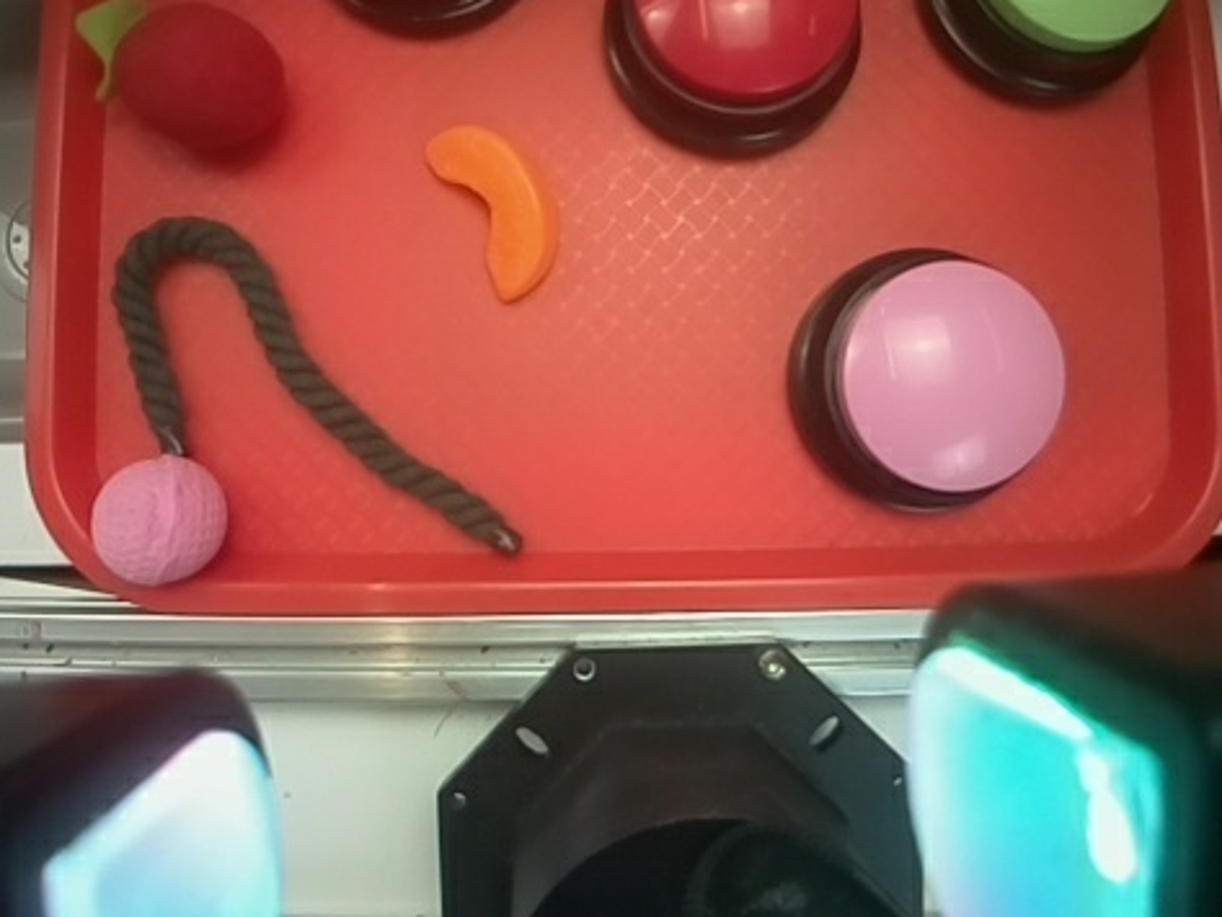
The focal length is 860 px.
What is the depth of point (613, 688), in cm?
26.6
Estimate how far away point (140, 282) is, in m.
0.280
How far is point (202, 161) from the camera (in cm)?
29.0
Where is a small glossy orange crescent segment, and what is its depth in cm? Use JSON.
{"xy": [468, 158], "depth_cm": 27.8}
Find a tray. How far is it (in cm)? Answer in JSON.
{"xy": [611, 406], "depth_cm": 28.8}
